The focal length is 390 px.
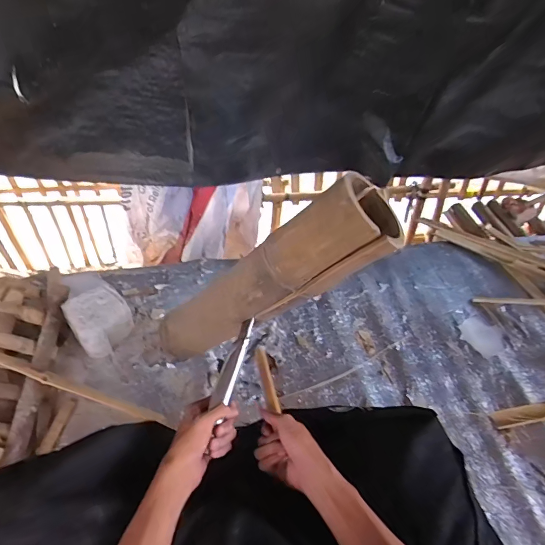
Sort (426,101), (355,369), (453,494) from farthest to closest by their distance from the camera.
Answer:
(426,101) → (355,369) → (453,494)

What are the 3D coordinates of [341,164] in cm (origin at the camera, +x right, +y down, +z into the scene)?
(23.3, -36.7, 137.7)

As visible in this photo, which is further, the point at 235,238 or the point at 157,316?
the point at 235,238

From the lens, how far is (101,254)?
5.906ft

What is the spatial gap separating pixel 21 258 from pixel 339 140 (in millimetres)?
1473

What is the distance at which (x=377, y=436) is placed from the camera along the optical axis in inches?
22.25

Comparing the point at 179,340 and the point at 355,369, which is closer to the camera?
the point at 179,340

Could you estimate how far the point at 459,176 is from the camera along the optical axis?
1.59 meters

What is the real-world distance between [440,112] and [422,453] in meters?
1.13

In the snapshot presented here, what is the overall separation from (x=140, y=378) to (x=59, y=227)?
46.92 inches

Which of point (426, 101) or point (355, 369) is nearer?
point (355, 369)

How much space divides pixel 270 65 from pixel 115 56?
0.42 metres

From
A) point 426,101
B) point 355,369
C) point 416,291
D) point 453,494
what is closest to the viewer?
point 453,494

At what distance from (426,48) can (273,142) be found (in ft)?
1.62

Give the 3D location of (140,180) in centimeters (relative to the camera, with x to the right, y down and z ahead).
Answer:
(-45.8, -31.5, 135.1)

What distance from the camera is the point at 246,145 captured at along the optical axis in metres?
1.28

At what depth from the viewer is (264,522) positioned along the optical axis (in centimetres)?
47.8

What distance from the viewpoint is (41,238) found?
1700mm

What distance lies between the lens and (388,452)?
1.804 feet

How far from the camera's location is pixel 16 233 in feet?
5.44

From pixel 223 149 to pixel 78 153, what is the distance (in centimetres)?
45.4

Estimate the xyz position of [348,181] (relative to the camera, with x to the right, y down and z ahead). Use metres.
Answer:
(0.087, -0.103, 0.461)

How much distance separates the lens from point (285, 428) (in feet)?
1.84
